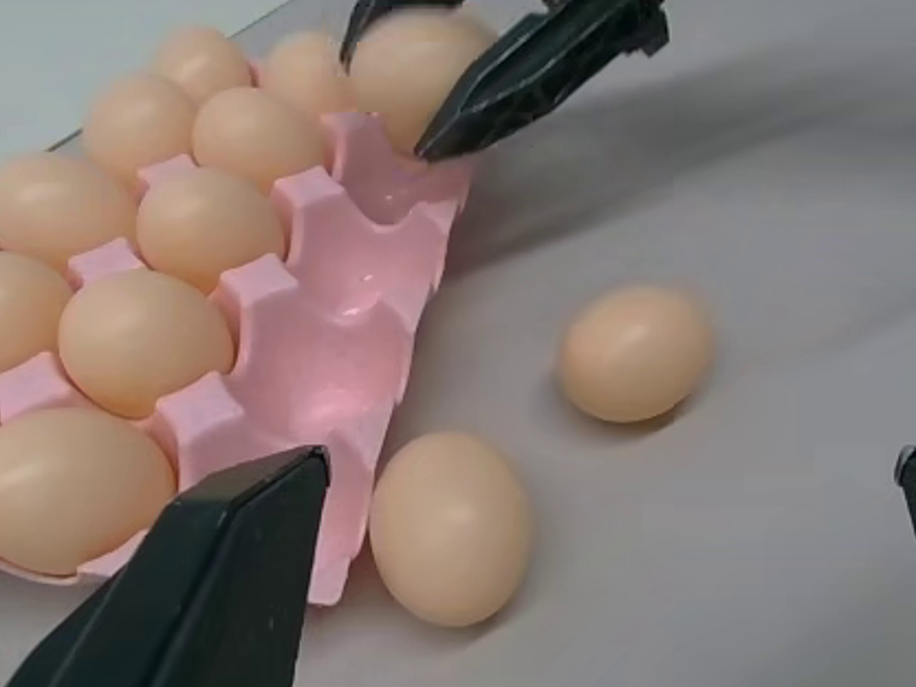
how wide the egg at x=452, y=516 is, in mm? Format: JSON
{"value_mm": 36}
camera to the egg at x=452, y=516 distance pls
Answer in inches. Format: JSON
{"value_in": 7.5}
